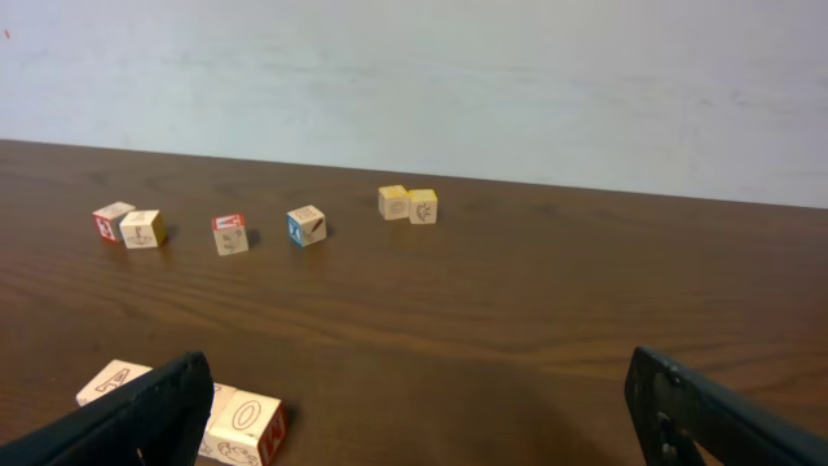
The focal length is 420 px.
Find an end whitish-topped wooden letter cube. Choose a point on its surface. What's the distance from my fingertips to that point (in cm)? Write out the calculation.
Where the fingertips would meet: at (409, 385), depth ≈ 9.5 cm
End whitish-topped wooden letter cube: at (142, 227), depth ≈ 41.8 cm
Ahead = object depth - fingertip depth = 41.8 - 9.5 = 32.3 cm
Right of the fingertips ≈ -26.8 cm
Down from the fingertips ≈ -3.9 cm
Distance = √(ahead² + right² + down²) = √(32.3² + (-26.8)² + (-3.9)²) = 42.2 cm
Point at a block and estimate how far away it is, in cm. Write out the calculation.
Pixel: (110, 214)
Opposite edges: (103, 237), (117, 202)
Size in the image = √((117 - 103)² + (237 - 202)²) = 38 px
Actual size ≈ 3.9 cm
Depth = focal length · actual size / size in the image = 420 · 3.9 / 38 = 43.1 cm
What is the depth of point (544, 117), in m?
0.53
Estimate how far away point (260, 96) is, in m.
0.58
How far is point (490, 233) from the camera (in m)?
0.47
